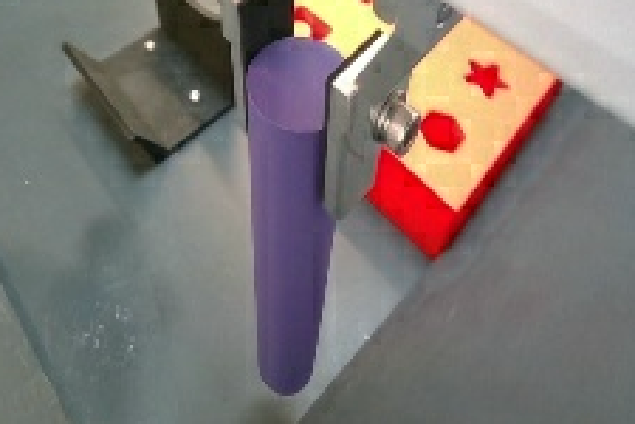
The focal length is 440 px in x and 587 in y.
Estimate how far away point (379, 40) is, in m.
0.11
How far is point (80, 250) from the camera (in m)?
0.34
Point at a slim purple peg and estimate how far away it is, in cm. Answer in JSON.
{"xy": [286, 83], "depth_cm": 12.9}
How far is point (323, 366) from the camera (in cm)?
30.4
